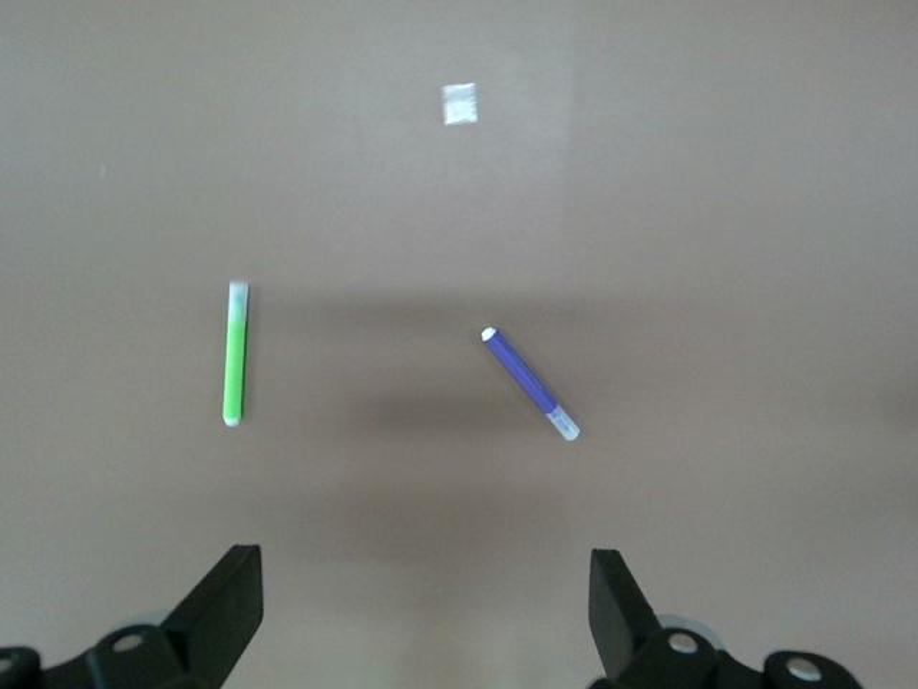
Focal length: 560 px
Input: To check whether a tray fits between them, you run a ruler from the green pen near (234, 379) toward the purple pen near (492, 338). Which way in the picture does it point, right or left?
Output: right
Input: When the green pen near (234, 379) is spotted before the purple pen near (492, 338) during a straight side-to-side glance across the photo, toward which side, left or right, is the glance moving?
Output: right
